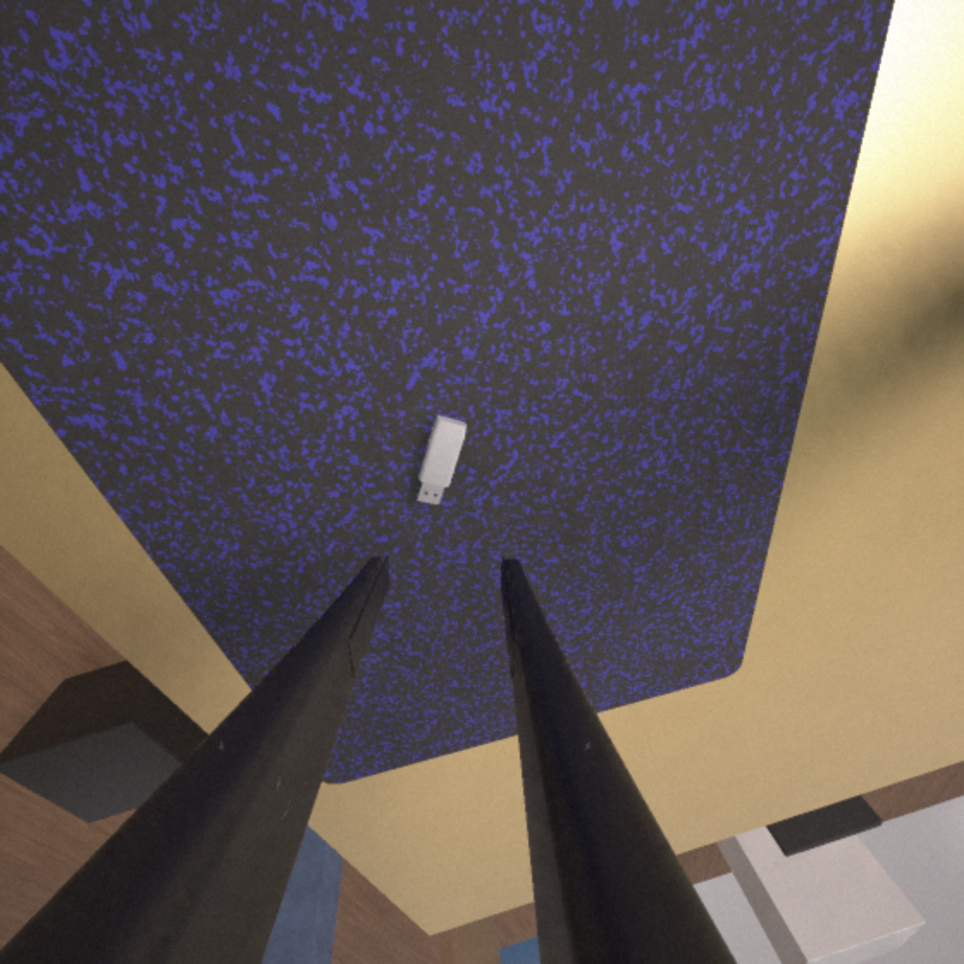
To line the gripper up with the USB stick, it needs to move 0.007 m to the left.
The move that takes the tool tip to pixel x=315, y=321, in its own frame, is 0.057 m to the left, 0.086 m up and 0.059 m forward.
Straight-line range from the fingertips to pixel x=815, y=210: 0.230 m.
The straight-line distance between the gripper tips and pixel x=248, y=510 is 0.126 m.
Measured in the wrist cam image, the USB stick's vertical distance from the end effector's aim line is 0.023 m up.
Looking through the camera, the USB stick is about 0.197 m away.
